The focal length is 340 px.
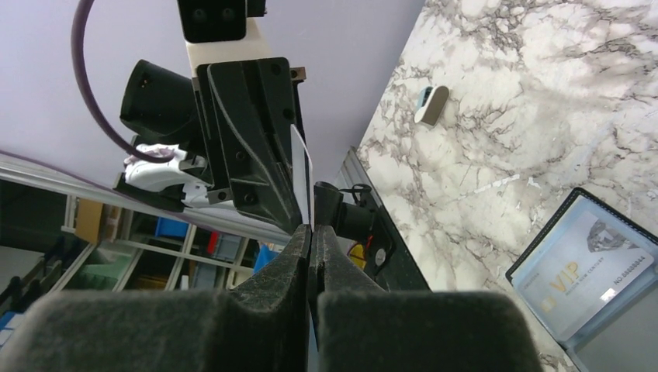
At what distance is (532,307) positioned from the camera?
0.273m

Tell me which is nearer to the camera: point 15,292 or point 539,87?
point 539,87

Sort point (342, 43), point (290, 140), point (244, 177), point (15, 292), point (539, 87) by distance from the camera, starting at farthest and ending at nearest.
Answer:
point (15, 292)
point (342, 43)
point (539, 87)
point (244, 177)
point (290, 140)

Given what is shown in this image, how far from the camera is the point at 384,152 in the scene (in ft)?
2.173

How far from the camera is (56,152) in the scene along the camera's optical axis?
2.510 feet

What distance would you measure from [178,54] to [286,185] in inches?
25.45

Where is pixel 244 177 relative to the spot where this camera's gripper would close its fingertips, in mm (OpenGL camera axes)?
(-52, 25, -78)

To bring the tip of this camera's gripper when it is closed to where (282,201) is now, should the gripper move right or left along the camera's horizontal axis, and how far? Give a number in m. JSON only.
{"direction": "left", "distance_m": 0.020}

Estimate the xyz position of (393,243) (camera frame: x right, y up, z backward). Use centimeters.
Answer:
(9.8, -8.7, -53.0)

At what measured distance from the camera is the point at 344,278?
3.34 inches

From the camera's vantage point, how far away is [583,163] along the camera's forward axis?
0.919 feet

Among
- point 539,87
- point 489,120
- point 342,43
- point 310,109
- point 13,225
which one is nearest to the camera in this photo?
point 539,87

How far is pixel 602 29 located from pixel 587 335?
262 mm

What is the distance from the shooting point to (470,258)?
372 mm

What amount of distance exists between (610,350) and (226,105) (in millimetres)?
294

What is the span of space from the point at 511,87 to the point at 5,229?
390.1 cm

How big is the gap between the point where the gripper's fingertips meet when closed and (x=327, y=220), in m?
0.402

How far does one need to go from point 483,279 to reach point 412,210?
17.8cm

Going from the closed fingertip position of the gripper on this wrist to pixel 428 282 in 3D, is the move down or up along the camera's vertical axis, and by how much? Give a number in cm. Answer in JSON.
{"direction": "down", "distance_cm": 10.2}

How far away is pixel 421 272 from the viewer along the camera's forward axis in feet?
1.466

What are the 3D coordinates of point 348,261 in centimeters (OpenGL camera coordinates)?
(0.5, -2.1, -9.8)

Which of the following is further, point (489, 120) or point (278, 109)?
point (489, 120)

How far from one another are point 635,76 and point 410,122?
0.348m

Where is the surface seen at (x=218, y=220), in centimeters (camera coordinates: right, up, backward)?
(-27.3, -7.8, -81.0)

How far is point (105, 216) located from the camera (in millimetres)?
2864

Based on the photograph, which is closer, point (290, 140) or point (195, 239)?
point (290, 140)

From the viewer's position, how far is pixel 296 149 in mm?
204
